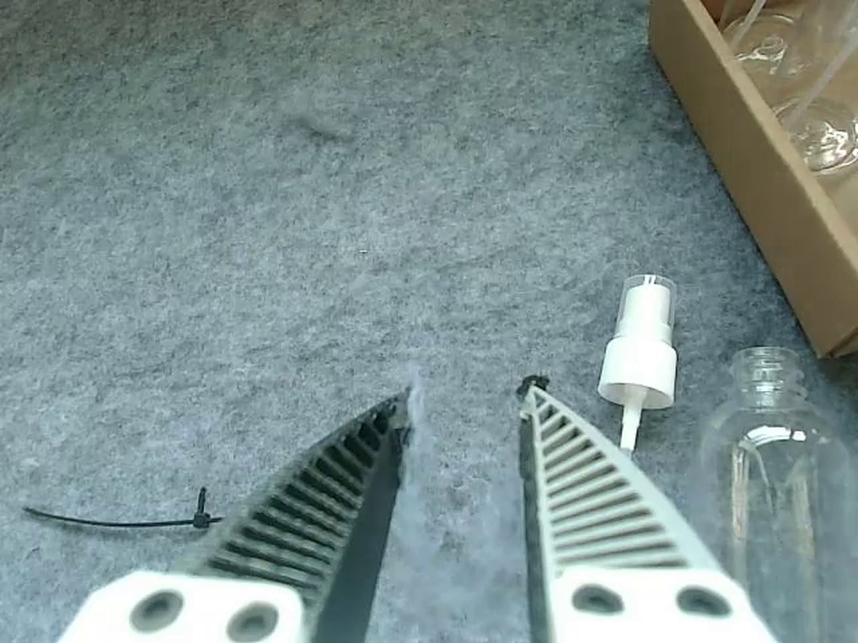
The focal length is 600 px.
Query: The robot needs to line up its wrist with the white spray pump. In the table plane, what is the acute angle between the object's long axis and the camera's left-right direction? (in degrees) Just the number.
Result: 77
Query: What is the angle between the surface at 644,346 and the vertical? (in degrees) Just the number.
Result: 70
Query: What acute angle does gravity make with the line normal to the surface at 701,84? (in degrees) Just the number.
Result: 88
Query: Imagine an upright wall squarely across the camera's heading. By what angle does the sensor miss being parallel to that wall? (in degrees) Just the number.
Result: 64
